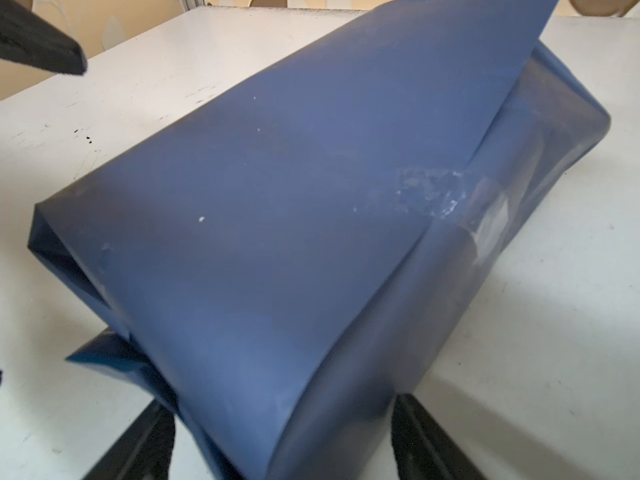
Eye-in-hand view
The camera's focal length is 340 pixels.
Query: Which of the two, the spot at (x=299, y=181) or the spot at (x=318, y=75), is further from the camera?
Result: The spot at (x=318, y=75).
